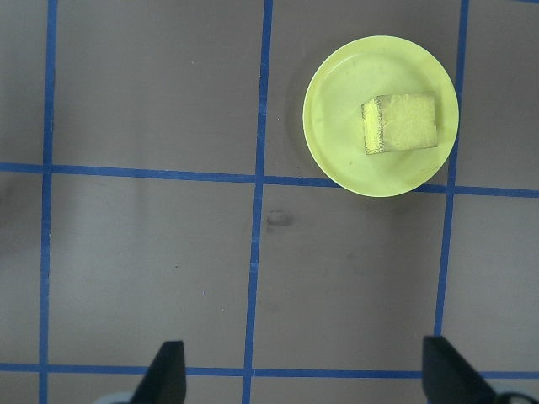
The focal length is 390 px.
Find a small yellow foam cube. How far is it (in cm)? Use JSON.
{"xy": [402, 124], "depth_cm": 40.9}
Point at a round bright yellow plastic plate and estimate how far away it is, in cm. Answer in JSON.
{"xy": [337, 143], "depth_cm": 46.5}
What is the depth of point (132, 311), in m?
0.467
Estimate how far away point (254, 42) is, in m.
0.452
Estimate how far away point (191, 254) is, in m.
0.466
